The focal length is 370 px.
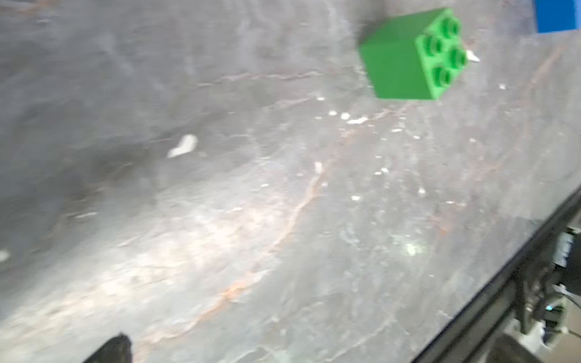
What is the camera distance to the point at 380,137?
0.215 m

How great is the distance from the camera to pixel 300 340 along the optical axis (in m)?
0.204

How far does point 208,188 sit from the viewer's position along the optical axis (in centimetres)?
15.7

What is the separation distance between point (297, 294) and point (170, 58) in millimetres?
124

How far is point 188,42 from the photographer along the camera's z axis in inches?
5.53

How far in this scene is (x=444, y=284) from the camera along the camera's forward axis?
285mm

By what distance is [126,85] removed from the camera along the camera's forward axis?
131 mm

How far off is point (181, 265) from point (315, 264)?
0.074 meters

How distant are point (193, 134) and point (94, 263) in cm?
5.5

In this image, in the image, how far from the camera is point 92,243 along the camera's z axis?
0.444 ft

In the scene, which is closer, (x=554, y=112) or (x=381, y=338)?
(x=381, y=338)

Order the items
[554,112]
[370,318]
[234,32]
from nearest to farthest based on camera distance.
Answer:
[234,32], [370,318], [554,112]

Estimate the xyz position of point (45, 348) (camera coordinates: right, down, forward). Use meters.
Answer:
(-0.082, 0.052, 0.133)

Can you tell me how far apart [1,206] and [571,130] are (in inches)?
19.72

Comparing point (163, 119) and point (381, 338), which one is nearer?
point (163, 119)

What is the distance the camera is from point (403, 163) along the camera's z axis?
0.231 metres

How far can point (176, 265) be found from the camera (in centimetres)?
15.5

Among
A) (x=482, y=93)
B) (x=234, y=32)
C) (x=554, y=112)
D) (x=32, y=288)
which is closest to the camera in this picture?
(x=32, y=288)

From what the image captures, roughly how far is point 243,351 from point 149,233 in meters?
0.074

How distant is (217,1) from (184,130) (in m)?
0.050

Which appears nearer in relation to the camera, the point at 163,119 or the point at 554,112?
the point at 163,119

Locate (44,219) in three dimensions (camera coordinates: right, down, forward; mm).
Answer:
(-79, 11, 125)

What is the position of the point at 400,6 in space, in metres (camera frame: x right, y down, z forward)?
(0.065, -0.096, 0.206)
